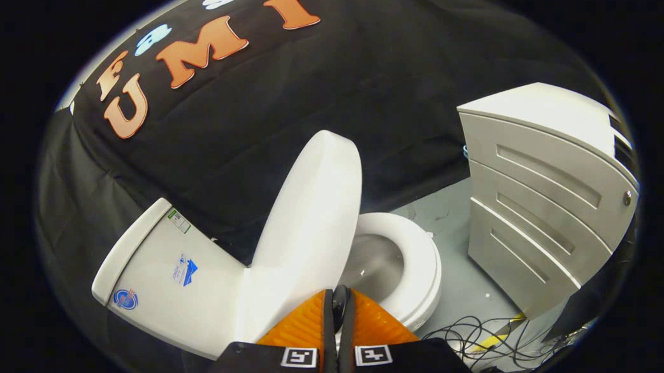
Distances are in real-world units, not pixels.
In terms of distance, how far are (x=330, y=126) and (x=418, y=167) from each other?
1.668 ft

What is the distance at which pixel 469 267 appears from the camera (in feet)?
1.608

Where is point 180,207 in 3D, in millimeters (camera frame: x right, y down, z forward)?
(-824, 105, 914)

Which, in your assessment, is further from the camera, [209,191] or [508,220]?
[209,191]

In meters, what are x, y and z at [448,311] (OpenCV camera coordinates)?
(0.314, 0.373, 0.394)

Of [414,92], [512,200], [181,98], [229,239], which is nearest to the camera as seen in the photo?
[512,200]

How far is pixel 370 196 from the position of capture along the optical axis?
1053 mm

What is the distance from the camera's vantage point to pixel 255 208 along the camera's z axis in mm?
989

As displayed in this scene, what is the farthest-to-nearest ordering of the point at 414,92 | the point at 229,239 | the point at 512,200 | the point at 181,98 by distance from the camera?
the point at 229,239 > the point at 414,92 > the point at 181,98 > the point at 512,200

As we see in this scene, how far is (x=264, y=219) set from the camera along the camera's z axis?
1.031 metres

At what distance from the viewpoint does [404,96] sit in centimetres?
85.3

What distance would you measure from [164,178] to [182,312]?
2.815 ft

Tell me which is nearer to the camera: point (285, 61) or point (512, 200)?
point (512, 200)

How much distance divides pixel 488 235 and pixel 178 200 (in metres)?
1.308

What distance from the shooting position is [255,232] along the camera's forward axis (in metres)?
1.069

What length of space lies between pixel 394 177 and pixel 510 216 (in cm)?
72.9

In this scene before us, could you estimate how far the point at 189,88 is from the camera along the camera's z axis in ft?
2.148

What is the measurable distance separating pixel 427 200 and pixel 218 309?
36.43 inches

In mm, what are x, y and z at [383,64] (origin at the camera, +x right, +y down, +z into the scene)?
(225, -648, 777)

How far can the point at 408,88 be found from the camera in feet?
2.746

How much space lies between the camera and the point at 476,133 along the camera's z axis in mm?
316

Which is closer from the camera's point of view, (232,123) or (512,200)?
(512,200)

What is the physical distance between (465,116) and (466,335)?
1.906ft
